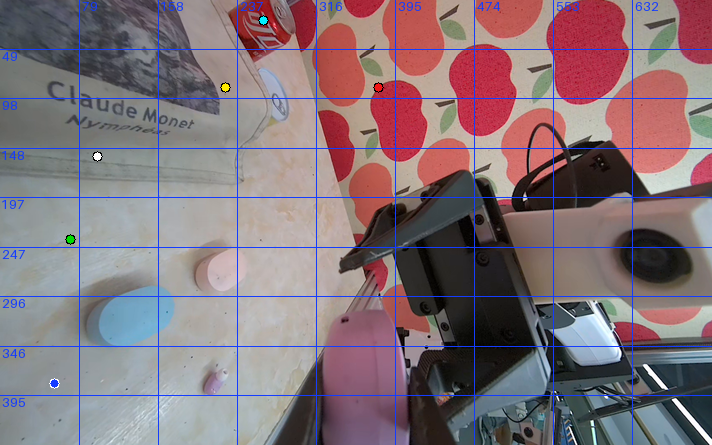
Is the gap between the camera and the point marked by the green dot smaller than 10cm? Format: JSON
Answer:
{"value": false}
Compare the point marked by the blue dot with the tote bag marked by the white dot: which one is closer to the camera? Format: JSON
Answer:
{"value": "point marked by the blue dot"}
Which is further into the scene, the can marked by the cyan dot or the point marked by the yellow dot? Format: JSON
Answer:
{"value": "can marked by the cyan dot"}
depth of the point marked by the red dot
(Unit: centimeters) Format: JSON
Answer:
{"value_cm": 72.1}
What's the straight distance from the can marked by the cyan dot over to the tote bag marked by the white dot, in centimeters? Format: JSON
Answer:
{"value_cm": 26.1}
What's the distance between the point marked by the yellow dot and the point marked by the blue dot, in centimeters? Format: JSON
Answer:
{"value_cm": 28.4}
